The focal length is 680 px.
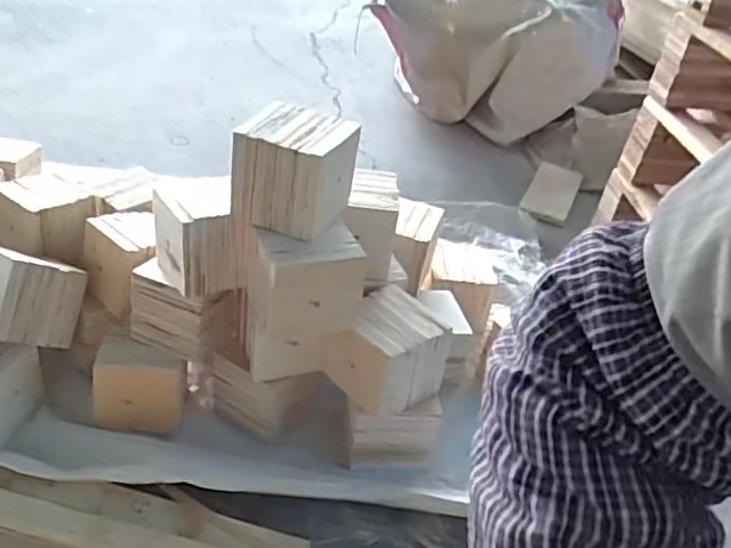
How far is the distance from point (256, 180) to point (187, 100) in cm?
112.7

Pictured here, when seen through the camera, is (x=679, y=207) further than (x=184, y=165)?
No

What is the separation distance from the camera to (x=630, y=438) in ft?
0.922

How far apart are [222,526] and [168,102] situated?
3.988 ft

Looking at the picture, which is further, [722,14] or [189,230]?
[722,14]

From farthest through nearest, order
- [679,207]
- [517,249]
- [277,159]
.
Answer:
[517,249]
[277,159]
[679,207]

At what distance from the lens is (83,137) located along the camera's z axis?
1.408m

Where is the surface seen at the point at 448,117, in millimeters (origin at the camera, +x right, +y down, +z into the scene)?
(195, -373, 1637)

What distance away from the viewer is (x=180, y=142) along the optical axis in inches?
58.18

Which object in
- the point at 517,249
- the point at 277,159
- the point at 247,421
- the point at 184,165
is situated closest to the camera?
the point at 277,159

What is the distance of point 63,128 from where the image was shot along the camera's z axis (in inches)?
55.99

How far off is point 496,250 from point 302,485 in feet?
2.030

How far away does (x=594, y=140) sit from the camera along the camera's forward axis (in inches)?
58.94

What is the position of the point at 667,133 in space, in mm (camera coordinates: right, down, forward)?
(479, -224, 1134)

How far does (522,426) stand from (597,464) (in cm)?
3.2

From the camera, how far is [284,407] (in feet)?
2.581

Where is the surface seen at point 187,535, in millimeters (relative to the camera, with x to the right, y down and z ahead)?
(-170, 249, 638)

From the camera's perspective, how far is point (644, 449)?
28.1 cm

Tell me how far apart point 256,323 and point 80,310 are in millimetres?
232

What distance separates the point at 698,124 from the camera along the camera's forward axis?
112.4 cm

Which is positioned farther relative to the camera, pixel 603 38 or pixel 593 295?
pixel 603 38

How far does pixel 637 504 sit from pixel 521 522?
46mm

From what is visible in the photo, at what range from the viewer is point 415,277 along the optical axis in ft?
2.921
